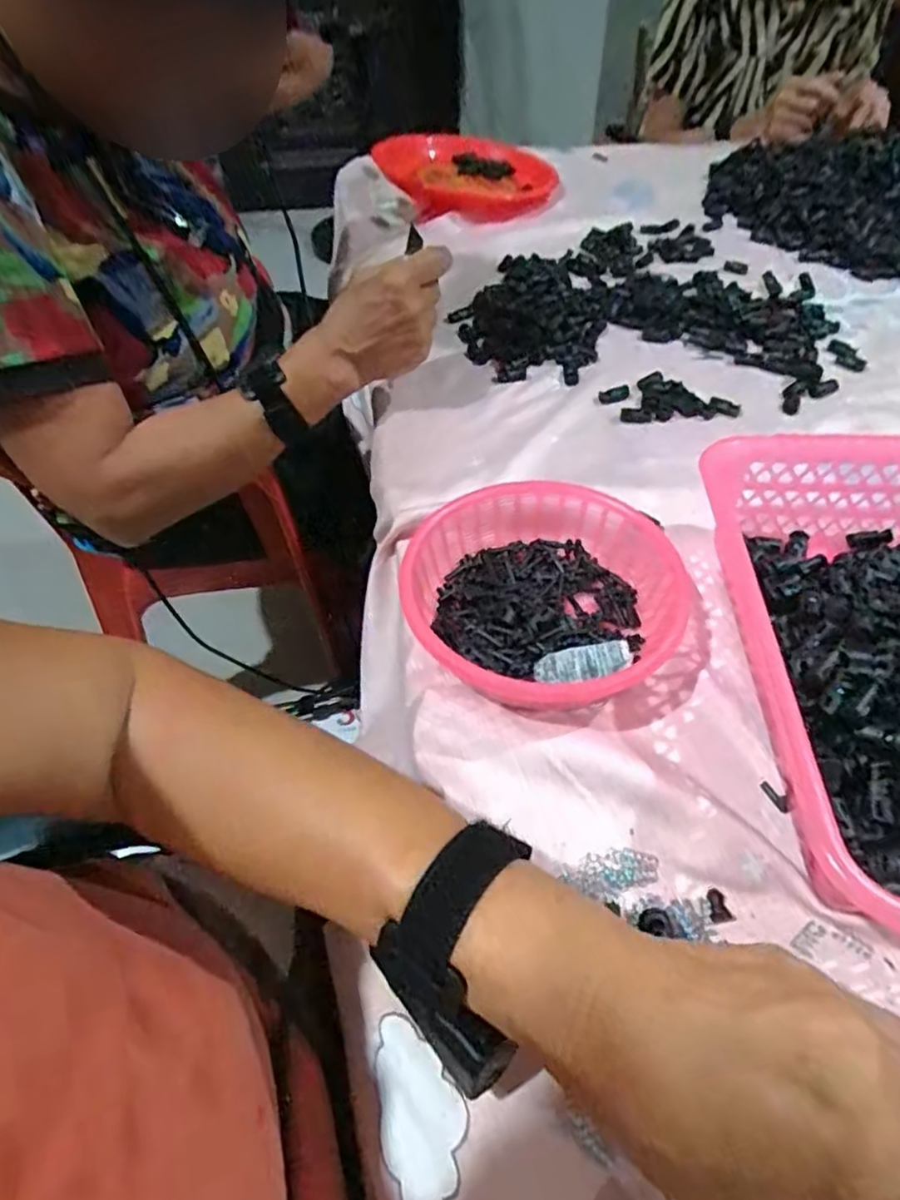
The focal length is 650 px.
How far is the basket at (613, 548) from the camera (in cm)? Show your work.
Edges: (398, 596), (696, 596)
Actual size ≈ 19.1 cm
Apparent size = 696 - 398 = 298 px
Depth = focal length * actual size / apparent size = 650 * 19.1 / 298 = 41.7 cm
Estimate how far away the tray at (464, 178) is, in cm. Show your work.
Edges: (377, 167), (558, 175)
Actual size ≈ 26.0 cm
Apparent size = sqrt((558 - 377)^2 + (175 - 167)^2) = 181 px
Depth = focal length * actual size / apparent size = 650 * 26.0 / 181 = 93.4 cm
